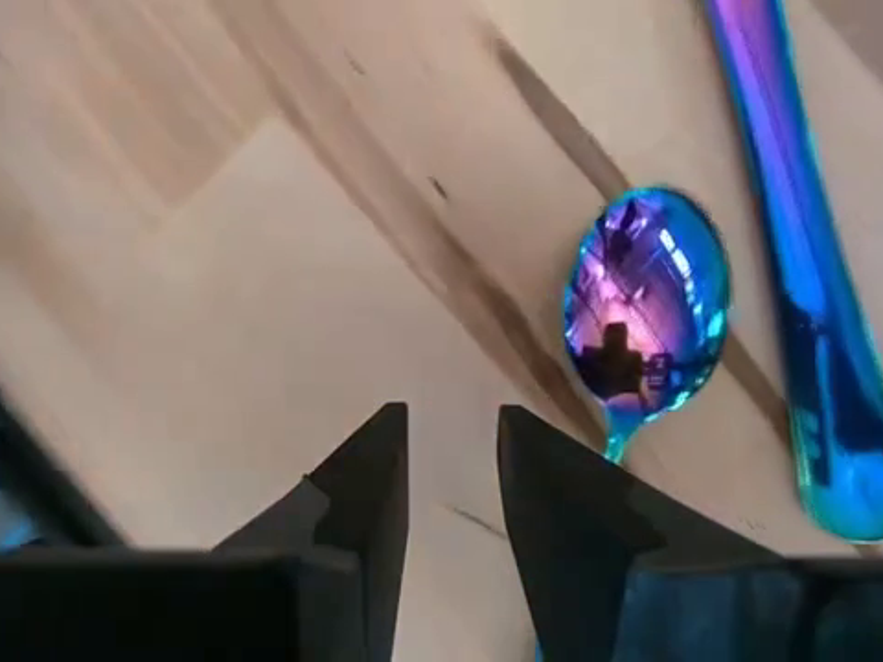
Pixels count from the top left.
Does nudging the knife @ (x=808, y=276) on its right side, as the camera sees it, move it closer or farther, relative to the spoon @ (x=642, y=330)?
Answer:
closer
Is it true that the knife @ (x=808, y=276) is anywhere but the left half of the image?
Answer:
yes
Which side edge of the image is the spoon @ (x=642, y=330) not close to, left or right?
Answer:
left
